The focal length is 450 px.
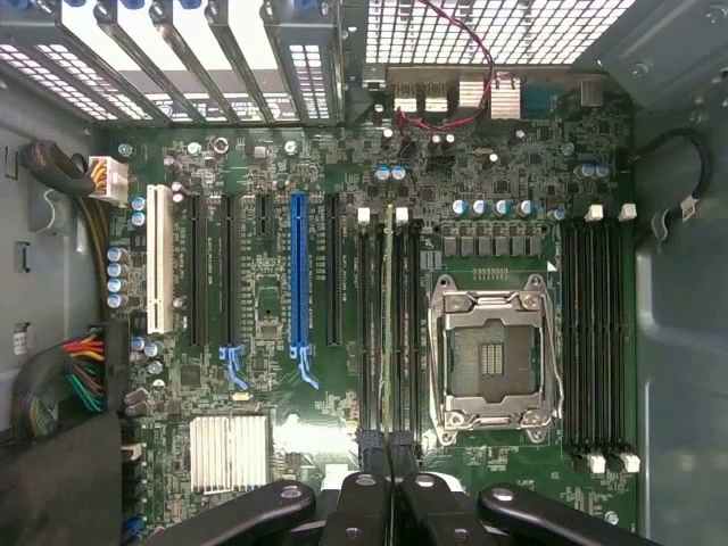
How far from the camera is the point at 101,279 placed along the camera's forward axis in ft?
0.882

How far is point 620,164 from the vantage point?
27.9 centimetres

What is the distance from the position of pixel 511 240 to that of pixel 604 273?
6.2 centimetres

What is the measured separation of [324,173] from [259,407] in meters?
0.149

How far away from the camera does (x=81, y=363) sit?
0.769 feet

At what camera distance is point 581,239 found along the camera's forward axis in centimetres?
27.4

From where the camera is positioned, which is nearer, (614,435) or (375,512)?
(375,512)

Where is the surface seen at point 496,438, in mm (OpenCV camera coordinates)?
(82, 99, 275)

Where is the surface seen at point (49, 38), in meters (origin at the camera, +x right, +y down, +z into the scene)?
(-0.123, -0.094, 0.174)

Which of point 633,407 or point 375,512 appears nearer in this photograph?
point 375,512

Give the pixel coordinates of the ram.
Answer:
(389, 320)

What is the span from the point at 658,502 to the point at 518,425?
0.093 m

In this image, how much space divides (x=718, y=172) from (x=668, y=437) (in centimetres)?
14.9

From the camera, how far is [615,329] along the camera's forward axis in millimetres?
273

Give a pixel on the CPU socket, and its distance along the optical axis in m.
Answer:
(491,353), 0.273 m

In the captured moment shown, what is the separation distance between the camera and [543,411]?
0.890ft

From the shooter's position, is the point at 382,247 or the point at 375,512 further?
the point at 382,247

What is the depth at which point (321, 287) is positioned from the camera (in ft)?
0.899

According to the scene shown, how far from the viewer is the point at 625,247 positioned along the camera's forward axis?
27.7cm
